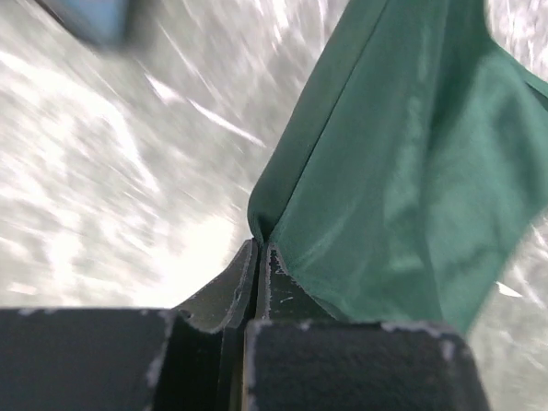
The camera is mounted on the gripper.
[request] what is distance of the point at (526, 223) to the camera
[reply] 27.0 cm
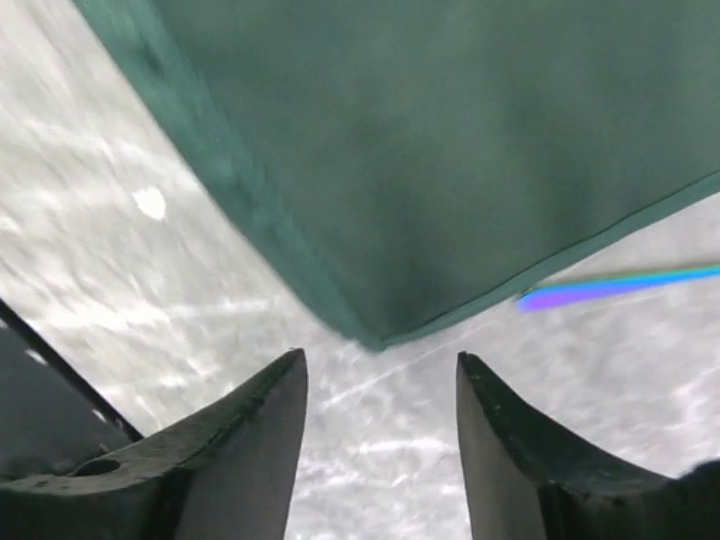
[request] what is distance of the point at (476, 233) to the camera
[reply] 22.4 cm
